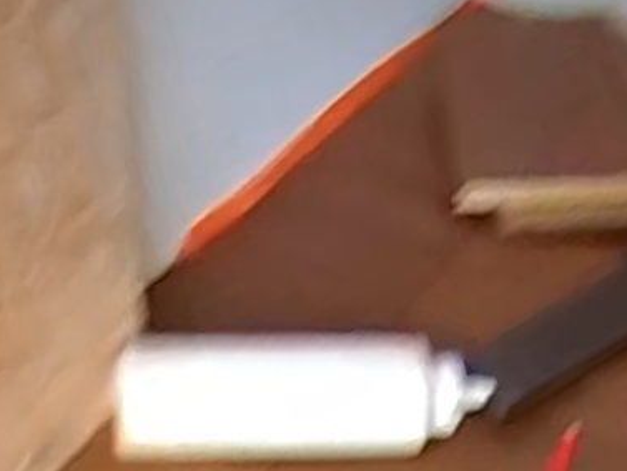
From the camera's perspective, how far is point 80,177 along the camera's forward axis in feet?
1.905

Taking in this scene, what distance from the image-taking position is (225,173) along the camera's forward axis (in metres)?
0.826

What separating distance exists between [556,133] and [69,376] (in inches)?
20.52

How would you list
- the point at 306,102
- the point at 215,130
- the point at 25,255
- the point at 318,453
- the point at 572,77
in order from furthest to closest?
the point at 572,77
the point at 306,102
the point at 215,130
the point at 318,453
the point at 25,255

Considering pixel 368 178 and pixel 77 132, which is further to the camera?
pixel 368 178

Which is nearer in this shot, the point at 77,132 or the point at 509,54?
the point at 77,132

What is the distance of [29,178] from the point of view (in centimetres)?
54.0

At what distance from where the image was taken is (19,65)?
50.5cm

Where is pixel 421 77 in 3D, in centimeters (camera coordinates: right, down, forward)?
(9.2, -13.5, 99.6)

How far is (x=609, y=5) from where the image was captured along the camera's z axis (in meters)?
1.042

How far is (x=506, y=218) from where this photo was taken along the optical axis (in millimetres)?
819

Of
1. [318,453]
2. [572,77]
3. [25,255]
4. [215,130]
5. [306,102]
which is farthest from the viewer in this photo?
[572,77]

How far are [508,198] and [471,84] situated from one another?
0.213 m

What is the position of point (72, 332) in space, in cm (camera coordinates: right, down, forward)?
(-13.0, 5.2, 61.4)

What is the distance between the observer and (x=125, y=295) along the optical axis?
643 millimetres

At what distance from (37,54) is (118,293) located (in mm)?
170

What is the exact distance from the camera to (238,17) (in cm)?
77.6

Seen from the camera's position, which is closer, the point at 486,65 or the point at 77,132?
the point at 77,132

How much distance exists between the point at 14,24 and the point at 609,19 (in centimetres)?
68.4

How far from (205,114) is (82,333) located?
0.210 m

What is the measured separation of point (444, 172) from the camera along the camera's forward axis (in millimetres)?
945

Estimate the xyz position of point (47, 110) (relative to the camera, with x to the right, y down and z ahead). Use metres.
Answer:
(-0.125, -0.059, 0.538)

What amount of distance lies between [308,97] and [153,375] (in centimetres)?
32.7
